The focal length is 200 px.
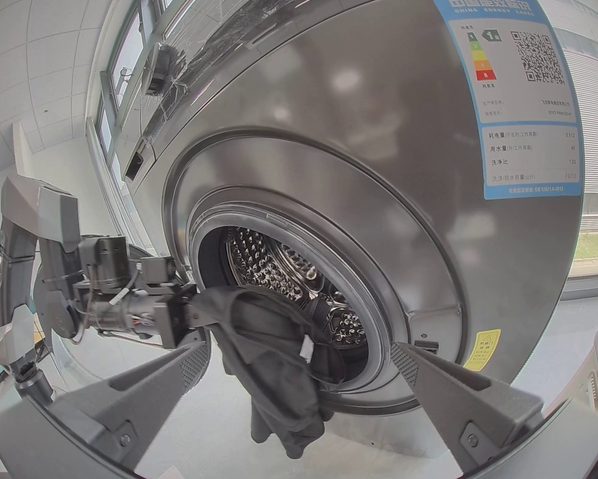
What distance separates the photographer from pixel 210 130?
146 mm

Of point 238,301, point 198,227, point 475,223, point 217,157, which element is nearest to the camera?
point 475,223

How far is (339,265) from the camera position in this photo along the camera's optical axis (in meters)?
0.150

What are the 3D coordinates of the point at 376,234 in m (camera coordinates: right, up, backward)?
(0.052, 0.004, -0.125)

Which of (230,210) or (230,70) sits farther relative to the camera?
(230,210)

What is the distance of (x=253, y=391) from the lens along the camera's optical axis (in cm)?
19.2

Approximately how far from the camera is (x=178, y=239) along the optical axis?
0.296 m

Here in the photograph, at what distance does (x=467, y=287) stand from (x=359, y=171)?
0.101 meters

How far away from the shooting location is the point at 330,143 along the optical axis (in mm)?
108

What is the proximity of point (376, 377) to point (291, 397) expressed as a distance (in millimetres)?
108

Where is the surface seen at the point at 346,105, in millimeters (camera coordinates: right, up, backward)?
(25, 72, -93)

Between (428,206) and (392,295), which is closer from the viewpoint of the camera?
(428,206)

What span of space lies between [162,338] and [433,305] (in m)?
0.242

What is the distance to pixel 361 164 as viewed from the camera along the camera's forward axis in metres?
0.105

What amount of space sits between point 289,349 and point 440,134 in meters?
0.222

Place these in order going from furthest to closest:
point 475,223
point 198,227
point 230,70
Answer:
point 198,227 > point 230,70 > point 475,223

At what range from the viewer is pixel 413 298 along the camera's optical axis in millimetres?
131

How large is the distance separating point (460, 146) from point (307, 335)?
21.9 centimetres

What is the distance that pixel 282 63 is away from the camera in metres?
0.094

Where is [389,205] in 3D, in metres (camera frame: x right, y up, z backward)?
(0.053, 0.020, -0.109)

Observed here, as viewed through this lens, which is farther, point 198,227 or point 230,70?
point 198,227

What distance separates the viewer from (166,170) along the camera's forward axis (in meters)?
0.211

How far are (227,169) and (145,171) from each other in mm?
193
